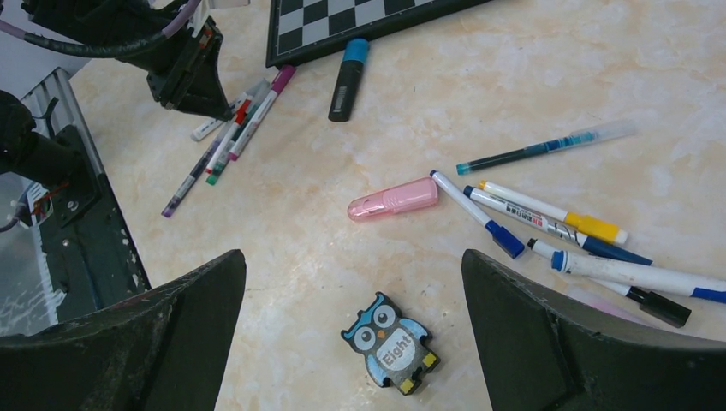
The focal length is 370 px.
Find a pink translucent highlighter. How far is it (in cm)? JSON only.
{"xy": [412, 196], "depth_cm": 33.0}
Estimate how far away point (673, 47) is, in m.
0.315
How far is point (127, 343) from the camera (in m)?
0.072
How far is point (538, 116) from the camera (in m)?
0.333
